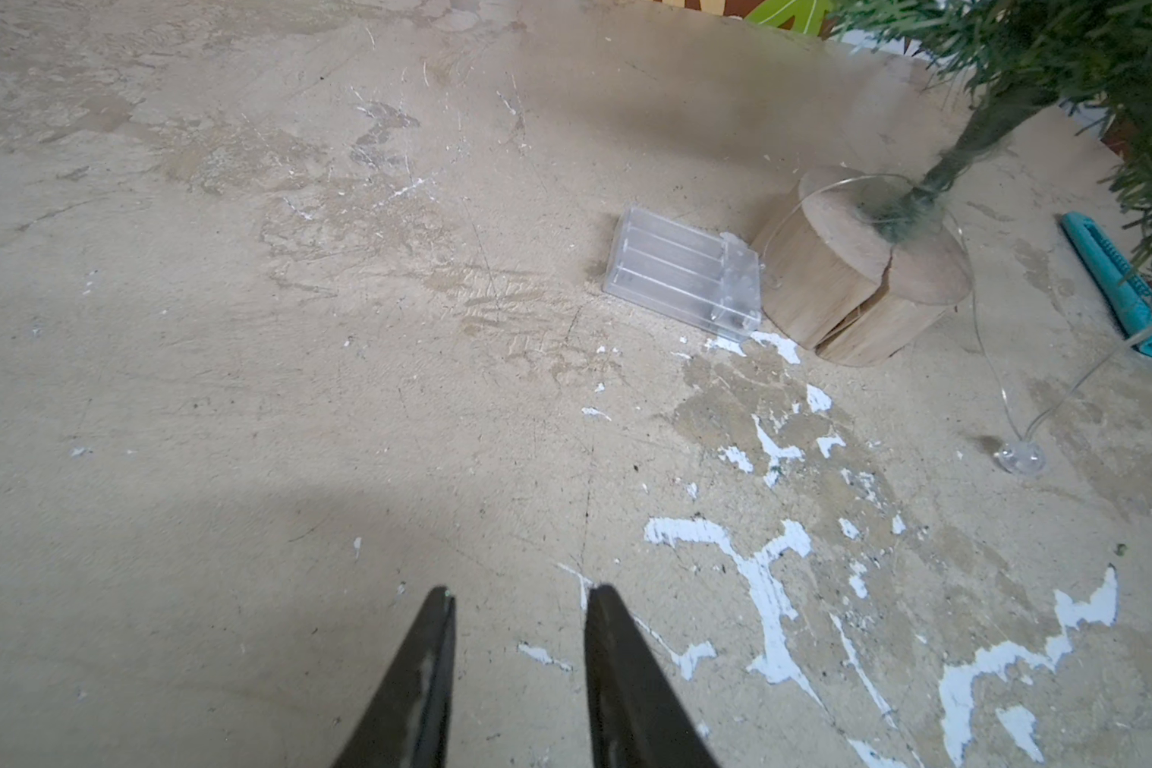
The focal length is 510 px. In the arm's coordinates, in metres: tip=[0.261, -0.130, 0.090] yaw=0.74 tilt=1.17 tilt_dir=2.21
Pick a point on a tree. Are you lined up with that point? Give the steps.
Tree: pixel (1113, 18)
Spot straight below the gripper: (461, 680)
Offset right in the picture ≈ 0.176 m
Offset up in the picture ≈ 0.152 m
Picture right, in the arm's axes = (cos(yaw), sin(yaw)) = (cos(0.74), sin(0.74)) = (0.738, 0.674)
Picture up, in the arm's axes = (-sin(yaw), cos(yaw)) = (-0.674, 0.738)
Move = offset right × picture right + offset up × picture up = 0.176 × (0.738, 0.674) + 0.152 × (-0.674, 0.738) = (0.027, 0.231) m
Goal = tip + move = (0.261, -0.130) + (0.027, 0.231) = (0.288, 0.101) m
Distance to move = √(0.027² + 0.231²) = 0.233 m
Lined up (within 0.02 m)? 0.233 ≥ 0.02, so no
